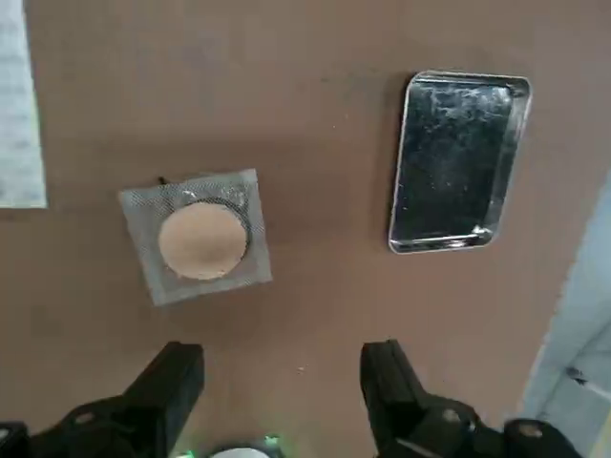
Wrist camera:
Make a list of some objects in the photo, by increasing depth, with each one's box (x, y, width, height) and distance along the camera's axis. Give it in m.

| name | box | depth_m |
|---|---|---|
| square mesh packet | [119, 169, 153, 136] | 0.340 |
| round beige disc | [158, 202, 89, 78] | 0.364 |
| white paper sheet | [0, 0, 47, 208] | 0.407 |
| silver metal tray | [389, 71, 142, 183] | 0.545 |

